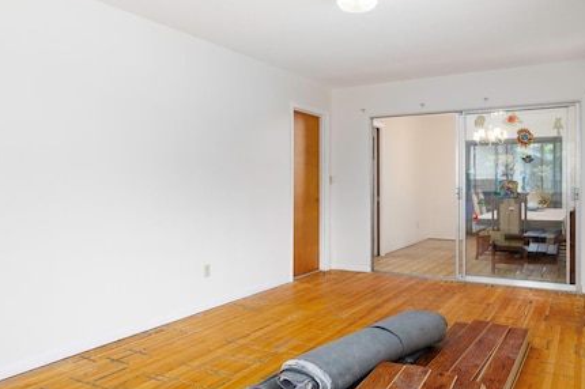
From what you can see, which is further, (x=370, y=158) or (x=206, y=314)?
(x=370, y=158)

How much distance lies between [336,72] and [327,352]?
3.87m

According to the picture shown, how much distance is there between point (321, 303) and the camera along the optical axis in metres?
4.59

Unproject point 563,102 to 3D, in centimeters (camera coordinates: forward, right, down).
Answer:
(482, 303, -102)

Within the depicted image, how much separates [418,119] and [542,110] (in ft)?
12.9

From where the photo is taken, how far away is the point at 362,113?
6.28 meters

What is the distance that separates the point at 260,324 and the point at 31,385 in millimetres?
1680

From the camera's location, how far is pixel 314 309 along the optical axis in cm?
439

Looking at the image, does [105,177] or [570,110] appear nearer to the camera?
[105,177]

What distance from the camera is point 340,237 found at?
6475mm

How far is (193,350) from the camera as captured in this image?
3427 millimetres

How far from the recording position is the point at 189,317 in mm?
4257

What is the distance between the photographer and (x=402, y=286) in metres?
5.31

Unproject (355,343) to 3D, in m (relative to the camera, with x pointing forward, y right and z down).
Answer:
(2.61, 0.37, 0.86)

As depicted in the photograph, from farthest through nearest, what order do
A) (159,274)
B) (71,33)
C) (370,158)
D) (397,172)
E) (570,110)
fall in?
(397,172) → (370,158) → (570,110) → (159,274) → (71,33)

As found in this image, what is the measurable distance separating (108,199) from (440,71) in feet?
12.9

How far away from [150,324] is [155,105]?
185cm

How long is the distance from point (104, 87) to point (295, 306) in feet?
8.48

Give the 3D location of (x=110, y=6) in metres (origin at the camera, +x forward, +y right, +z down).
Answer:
(3.64, -1.39, -1.46)

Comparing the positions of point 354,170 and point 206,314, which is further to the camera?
point 354,170

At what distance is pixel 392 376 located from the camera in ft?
7.59

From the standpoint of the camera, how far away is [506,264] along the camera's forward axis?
17.3 ft

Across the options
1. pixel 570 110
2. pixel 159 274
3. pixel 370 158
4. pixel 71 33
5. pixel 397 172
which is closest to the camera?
pixel 71 33
